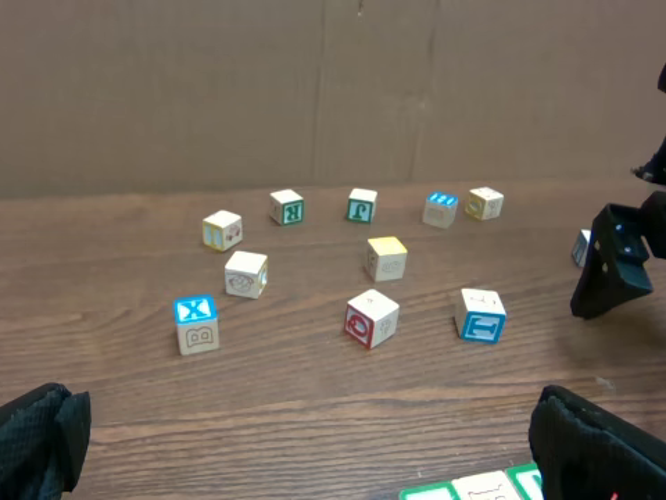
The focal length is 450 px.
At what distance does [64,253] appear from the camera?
17.47 inches

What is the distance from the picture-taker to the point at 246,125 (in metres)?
0.58

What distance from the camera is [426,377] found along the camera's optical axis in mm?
333

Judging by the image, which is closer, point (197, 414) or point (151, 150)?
point (197, 414)

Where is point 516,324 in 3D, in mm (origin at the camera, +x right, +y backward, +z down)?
(154, -395, 63)

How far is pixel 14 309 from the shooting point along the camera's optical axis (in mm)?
362

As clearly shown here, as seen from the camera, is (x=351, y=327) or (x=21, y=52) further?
(x=21, y=52)

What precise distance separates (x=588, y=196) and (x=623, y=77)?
17.7 centimetres

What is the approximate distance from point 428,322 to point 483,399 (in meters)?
0.08

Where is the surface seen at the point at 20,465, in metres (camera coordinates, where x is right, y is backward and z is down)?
(-0.054, -0.072, 0.037)

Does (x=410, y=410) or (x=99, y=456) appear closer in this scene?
(x=99, y=456)

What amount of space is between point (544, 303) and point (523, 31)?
1.248 ft

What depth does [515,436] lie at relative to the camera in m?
0.29

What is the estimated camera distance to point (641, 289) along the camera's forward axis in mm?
302

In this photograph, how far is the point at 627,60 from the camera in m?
0.66

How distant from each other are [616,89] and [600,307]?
481mm

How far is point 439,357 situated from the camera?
35.1 cm
